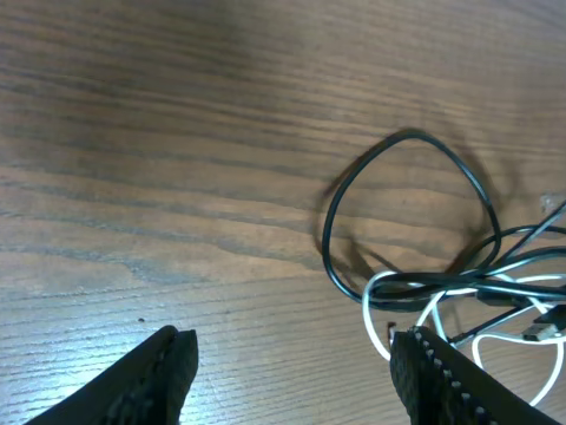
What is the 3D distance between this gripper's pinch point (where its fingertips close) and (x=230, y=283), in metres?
0.113

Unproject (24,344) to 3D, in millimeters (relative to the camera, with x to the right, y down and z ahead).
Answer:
(-112, 57, 168)

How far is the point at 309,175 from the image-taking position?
0.221 m

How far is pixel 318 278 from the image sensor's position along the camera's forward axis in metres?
0.225

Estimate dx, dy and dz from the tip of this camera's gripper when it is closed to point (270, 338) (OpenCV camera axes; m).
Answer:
(-0.009, 0.036, 0.118)

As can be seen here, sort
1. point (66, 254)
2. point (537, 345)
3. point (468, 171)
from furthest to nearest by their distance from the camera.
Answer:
point (537, 345), point (468, 171), point (66, 254)

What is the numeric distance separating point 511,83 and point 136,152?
27.6 cm

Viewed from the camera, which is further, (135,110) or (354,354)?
(354,354)

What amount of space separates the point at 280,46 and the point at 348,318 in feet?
0.535

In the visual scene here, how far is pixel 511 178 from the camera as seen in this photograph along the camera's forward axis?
0.289 meters

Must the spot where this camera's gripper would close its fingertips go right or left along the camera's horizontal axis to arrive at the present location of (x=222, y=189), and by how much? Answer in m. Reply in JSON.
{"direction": "left", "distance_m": 0.034}

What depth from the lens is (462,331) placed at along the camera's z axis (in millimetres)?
272

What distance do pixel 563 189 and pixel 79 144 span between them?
0.359 metres

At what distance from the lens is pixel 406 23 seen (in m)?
0.246

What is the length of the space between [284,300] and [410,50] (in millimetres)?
179

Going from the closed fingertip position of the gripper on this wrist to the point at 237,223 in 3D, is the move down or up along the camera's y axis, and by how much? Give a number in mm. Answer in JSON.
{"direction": "up", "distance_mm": 28}

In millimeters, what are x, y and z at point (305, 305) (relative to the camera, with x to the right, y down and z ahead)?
(13, 54, 222)

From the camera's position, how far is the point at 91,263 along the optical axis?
17.8 centimetres

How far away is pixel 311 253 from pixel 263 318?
0.149 feet

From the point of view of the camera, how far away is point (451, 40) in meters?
0.262

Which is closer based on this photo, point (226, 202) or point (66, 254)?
point (66, 254)

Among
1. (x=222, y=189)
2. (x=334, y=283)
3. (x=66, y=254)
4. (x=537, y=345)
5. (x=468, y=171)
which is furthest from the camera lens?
(x=537, y=345)

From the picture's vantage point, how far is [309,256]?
0.728ft

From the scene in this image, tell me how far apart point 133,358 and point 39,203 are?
12.6 centimetres

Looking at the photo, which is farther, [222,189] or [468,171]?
[468,171]

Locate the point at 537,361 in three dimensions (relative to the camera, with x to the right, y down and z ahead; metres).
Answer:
(0.210, 0.124, 0.306)

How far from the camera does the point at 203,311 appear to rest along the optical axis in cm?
19.8
